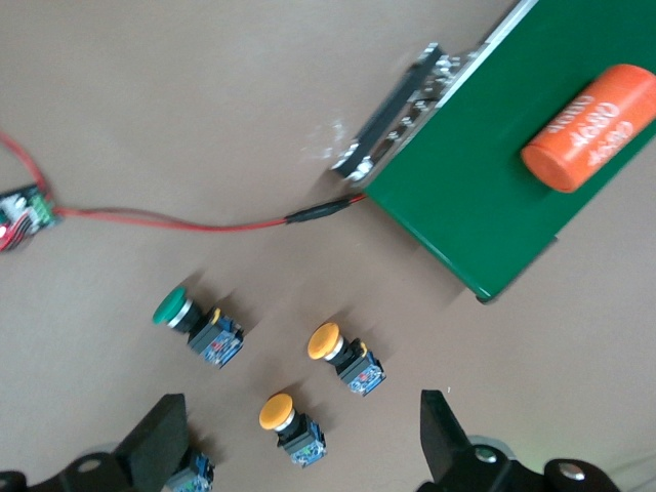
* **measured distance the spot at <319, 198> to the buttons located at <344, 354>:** 14.9 cm
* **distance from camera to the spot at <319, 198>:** 35.9 cm
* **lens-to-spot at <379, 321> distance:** 40.8 cm
